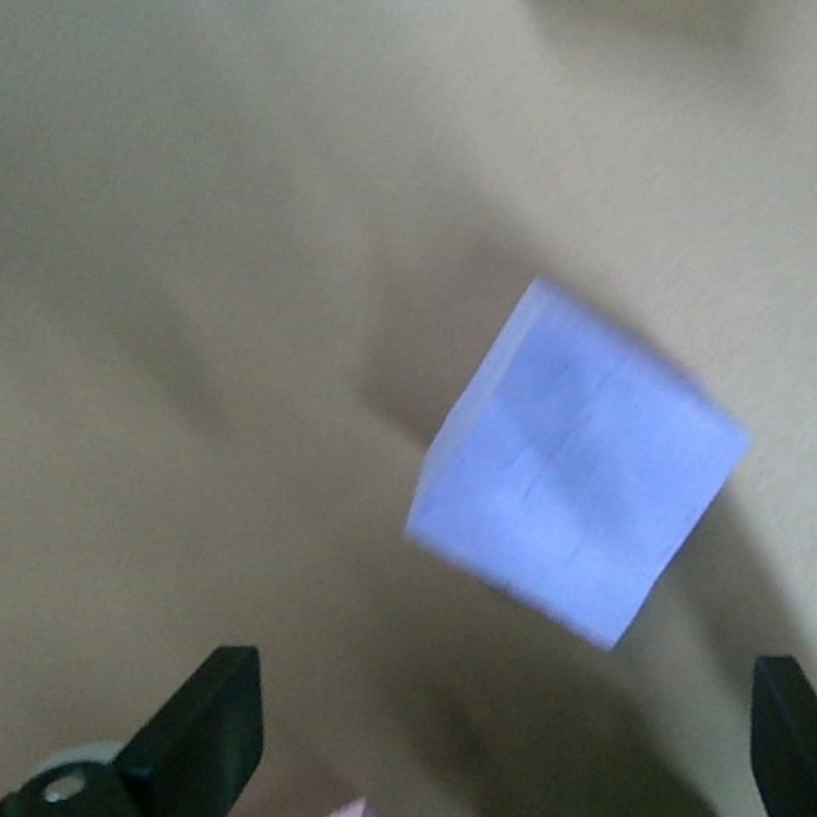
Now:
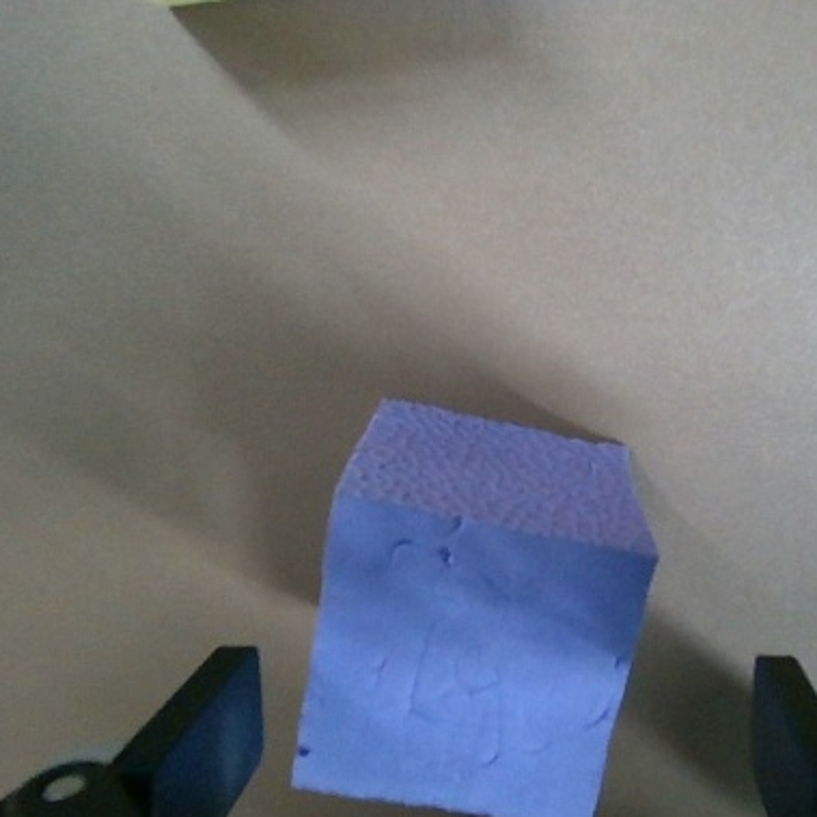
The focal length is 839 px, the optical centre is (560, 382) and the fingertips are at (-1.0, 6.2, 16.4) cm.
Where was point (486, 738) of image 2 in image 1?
[568, 542]
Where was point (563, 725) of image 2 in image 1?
[632, 548]
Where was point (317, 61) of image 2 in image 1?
[586, 4]
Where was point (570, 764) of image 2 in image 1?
[623, 582]
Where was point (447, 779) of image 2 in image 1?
[529, 562]
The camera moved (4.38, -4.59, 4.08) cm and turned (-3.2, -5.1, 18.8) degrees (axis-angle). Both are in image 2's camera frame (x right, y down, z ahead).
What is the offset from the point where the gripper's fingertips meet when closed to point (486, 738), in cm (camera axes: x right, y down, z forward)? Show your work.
Same point in image 1: (568, 542)
Lens distortion: small
Corrected for the turn = (568, 542) rotated by (3.2, 5.1, -18.8) degrees = (685, 472)
Shift in y = 472 − 738 = -266 px
Pixels from centre = 472 − 382 = 90 px
Depth = (focal length × move down − pixels from centre × move ahead) / shift = (839 × (-4.59) − 90 × 4.08) / (-266) = (-3851.01 − 367.2) / (-266) = -4218.21 / (-266) = 15.9 cm
Right of the camera = (x − centre x) × depth / focal length = (486 − 560) × 15.9 / 839 = -1.4 cm
Down from the camera = (y − centre y) × depth / focal length = (738 − 382) × 15.9 / 839 = 6.7 cm
Offset = (right, down, depth) − fingertips = (-1.4, 6.7, 15.9) − (-1.0, 6.2, 16.4) = (-0.4, 0.5, -0.5) cm
Is that point where the fingertips would close? yes
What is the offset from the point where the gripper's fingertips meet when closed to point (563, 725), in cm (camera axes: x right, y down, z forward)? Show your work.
Same point in image 1: (632, 548)
Lens distortion: small
Corrected for the turn = (632, 548) rotated by (3.2, 5.1, -18.8) degrees = (748, 458)
Shift in y = 458 − 725 = -267 px
Pixels from centre = 458 − 382 = 76 px
Depth = (focal length × move down − pixels from centre × move ahead) / shift = (839 × (-4.59) − 76 × 4.08) / (-267) = (-3851.01 − 310.08) / (-267) = -4161.09 / (-267) = 15.6 cm
Right of the camera = (x − centre x) × depth / focal length = (563 − 560) × 15.6 / 839 = 0.1 cm
Down from the camera = (y − centre y) × depth / focal length = (725 − 382) × 15.6 / 839 = 6.4 cm
Offset = (right, down, depth) − fingertips = (0.1, 6.4, 15.6) − (-1.0, 6.2, 16.4) = (1.1, 0.2, -0.8) cm
Is that point where the fingertips would close? yes
